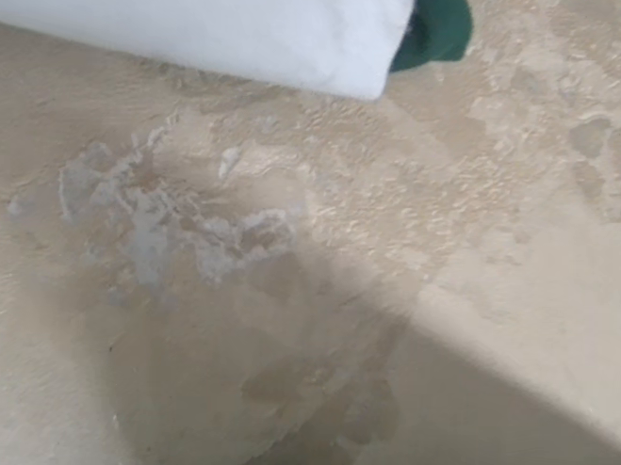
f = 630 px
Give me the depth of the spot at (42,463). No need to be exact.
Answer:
16cm
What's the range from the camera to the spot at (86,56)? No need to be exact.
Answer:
16cm
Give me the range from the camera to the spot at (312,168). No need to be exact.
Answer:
18cm
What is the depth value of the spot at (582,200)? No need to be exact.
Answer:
21cm
